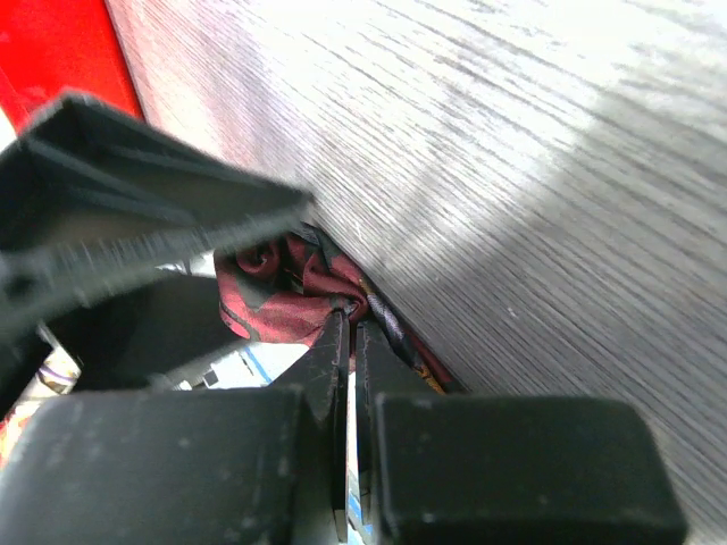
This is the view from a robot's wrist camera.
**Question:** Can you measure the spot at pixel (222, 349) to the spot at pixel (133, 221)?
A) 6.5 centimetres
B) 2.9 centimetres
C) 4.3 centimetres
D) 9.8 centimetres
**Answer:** A)

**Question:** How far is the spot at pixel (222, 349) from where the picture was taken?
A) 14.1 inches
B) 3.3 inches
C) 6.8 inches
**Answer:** C)

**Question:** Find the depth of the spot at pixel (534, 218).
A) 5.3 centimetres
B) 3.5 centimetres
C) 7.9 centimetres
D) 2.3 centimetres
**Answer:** C)

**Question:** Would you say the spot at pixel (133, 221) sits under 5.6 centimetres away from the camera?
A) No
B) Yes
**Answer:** A)

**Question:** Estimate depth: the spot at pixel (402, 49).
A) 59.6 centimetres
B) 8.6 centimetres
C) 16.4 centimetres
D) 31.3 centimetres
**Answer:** B)

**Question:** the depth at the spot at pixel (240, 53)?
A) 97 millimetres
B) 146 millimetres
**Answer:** B)

